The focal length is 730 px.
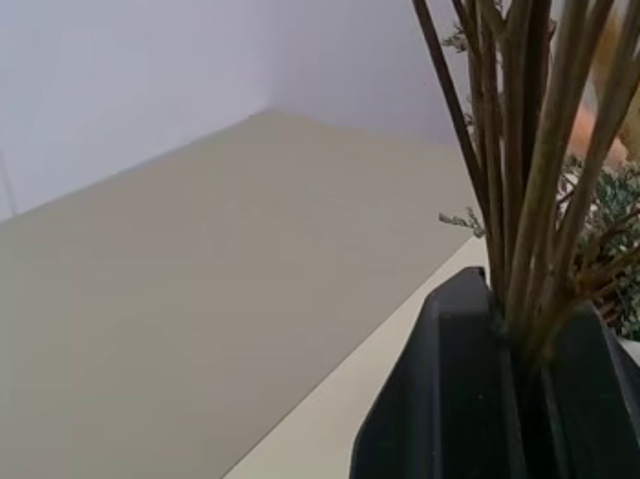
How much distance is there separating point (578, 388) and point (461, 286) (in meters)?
0.020

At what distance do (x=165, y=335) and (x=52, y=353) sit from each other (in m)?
0.074

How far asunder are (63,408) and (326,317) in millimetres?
183

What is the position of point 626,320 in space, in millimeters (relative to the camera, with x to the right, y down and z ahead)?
(114, 30, 256)

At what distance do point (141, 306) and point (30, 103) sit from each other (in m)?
0.252

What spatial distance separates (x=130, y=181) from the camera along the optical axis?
2.617 feet

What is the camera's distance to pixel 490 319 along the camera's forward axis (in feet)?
0.248

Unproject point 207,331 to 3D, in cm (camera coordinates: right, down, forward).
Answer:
(-7.8, 6.6, 53.2)

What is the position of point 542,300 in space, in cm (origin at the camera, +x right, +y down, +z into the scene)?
(2.3, 0.6, 7.4)

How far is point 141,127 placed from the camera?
0.806m

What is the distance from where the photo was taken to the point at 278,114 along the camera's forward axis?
980 millimetres

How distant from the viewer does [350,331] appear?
0.524 meters

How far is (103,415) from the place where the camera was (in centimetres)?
45.9

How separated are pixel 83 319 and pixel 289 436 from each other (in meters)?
0.206

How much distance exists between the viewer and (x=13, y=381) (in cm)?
49.5

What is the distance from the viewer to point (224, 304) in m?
0.563

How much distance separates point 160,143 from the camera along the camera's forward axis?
2.731 ft
